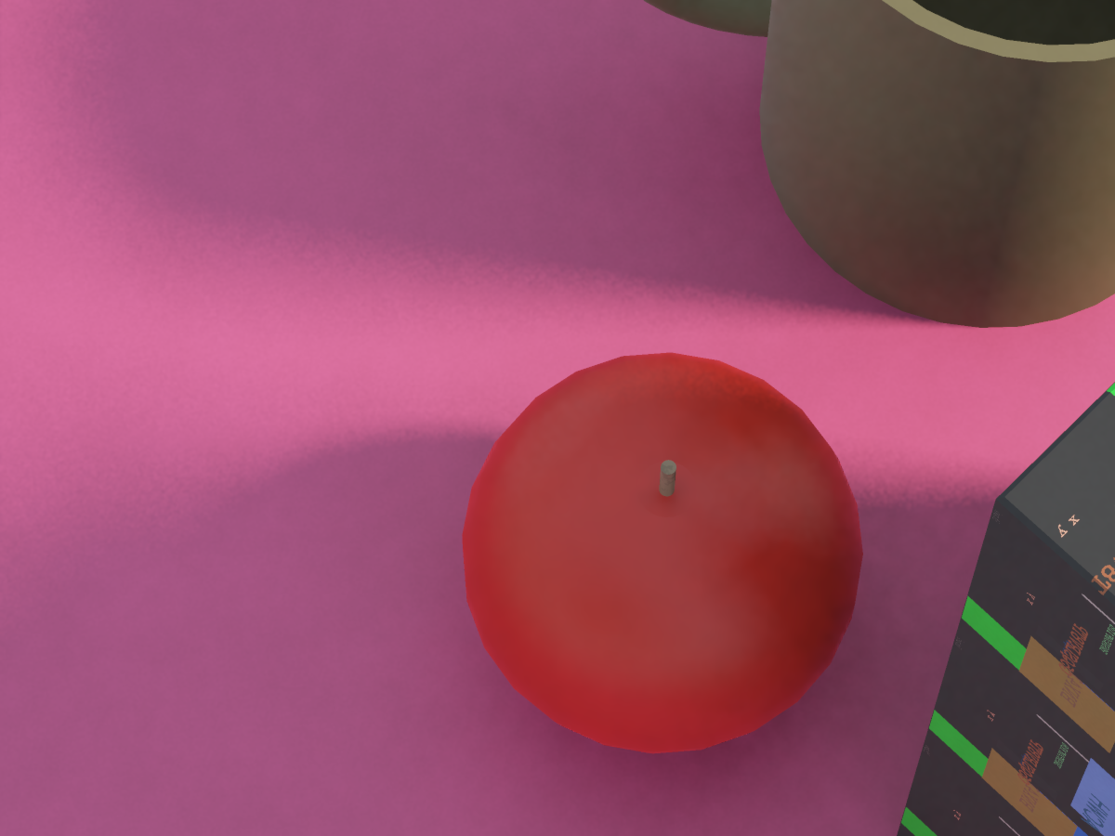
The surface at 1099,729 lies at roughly 0.59 m from the camera.
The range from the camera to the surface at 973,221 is 0.71 m.
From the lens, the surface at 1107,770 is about 0.60 m away.
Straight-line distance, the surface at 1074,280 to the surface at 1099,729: 0.16 m.
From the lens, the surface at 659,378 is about 0.69 m away.
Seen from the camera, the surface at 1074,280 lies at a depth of 0.74 m.
